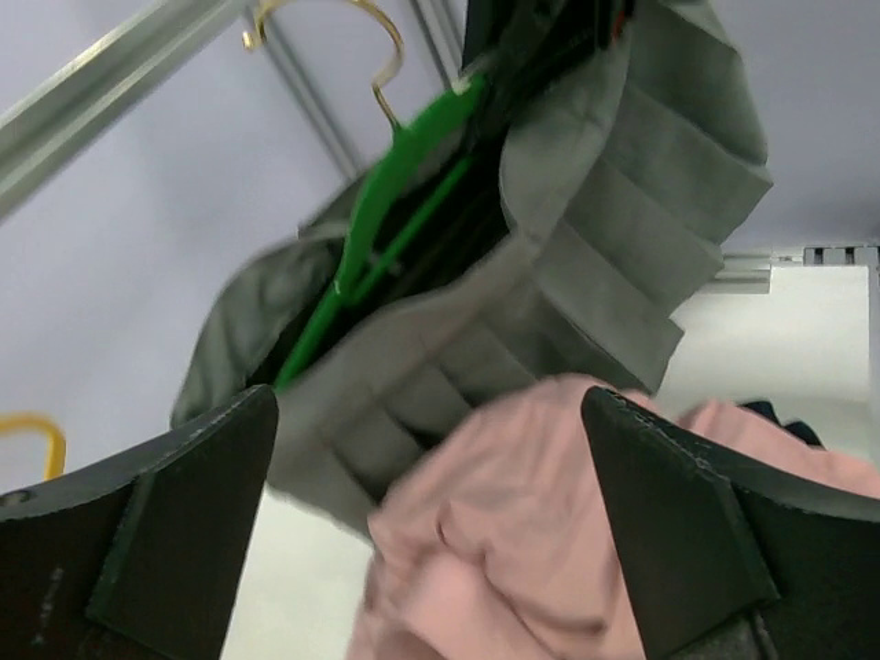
<question>Which side edge of the image is the grey garment at pixel (630, 171) not close to, right or left?
1. left 2. right</question>
<answer>1. left</answer>
<question>To make the centring error on the grey garment at pixel (630, 171) worse, should the camera be rotated right or left?
1. right 2. left</question>
<answer>2. left</answer>
